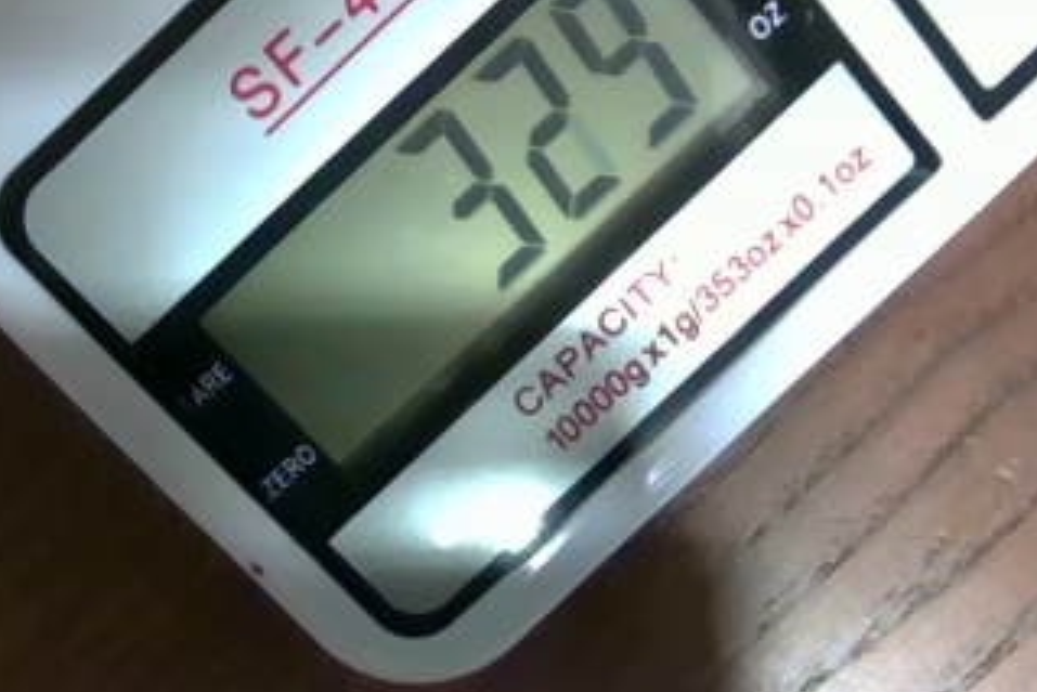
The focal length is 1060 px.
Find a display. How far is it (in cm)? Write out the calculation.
Position in the image: (612, 82)
Endpoints: (268, 393), (695, 6)
Size in the image = √((695 − 268)² + (393 − 6)²) = 576 px
True size ≈ 5.2 cm
Distance from the camera = focal length × true size / size in the image = 1060 × 5.2 / 576 = 9.6 cm
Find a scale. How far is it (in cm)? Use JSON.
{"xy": [427, 164], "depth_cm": 9.4}
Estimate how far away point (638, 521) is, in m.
0.101
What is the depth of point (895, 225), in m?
0.099
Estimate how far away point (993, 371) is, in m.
0.117
